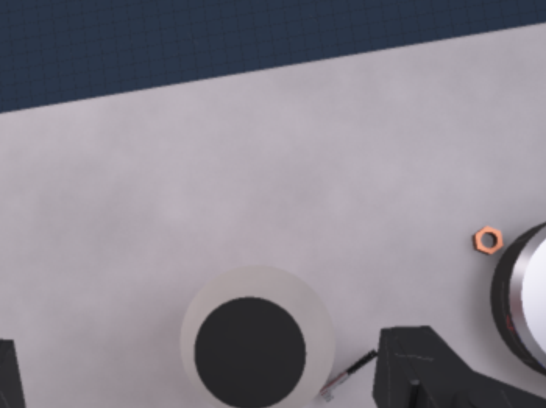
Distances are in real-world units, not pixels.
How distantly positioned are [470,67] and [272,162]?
0.12 metres

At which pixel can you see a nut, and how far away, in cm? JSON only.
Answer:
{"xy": [495, 237], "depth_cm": 32.3}

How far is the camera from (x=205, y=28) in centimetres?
131.8

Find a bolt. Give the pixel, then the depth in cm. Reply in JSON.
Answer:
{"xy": [345, 376], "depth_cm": 30.7}

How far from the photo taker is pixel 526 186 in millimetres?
332

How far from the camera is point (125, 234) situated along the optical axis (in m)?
0.33

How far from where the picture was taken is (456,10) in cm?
131.7

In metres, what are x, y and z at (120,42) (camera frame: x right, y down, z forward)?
(-0.338, -0.355, 1.315)

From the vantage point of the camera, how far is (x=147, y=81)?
129.9cm

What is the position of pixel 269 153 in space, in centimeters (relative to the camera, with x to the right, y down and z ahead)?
(-0.3, -2.8, 33.7)

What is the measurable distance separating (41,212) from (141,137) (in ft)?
0.24

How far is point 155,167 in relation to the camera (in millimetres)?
336

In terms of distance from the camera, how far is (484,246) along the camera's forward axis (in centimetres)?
32.7

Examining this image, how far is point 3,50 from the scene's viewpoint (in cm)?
131.6
